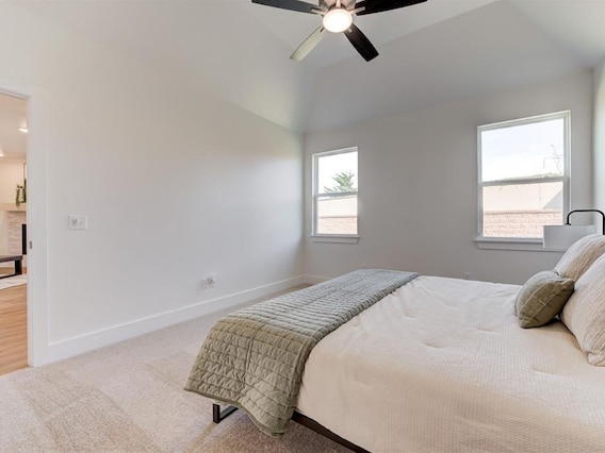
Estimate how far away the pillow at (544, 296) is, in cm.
135.3
